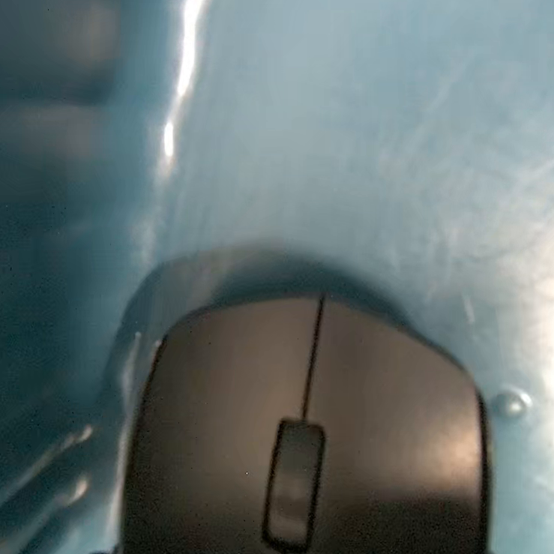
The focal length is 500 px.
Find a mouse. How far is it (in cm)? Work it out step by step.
Location: (305, 495)
Endpoints: (118, 518), (486, 518)
Size in pixels = 486 - 118 = 368 px
Real size: about 5.8 cm
Depth = focal length * real size / size in pixels = 500 * 5.8 / 368 = 7.9 cm
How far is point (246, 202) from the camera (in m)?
0.082
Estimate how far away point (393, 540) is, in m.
0.076
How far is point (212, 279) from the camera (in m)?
0.084
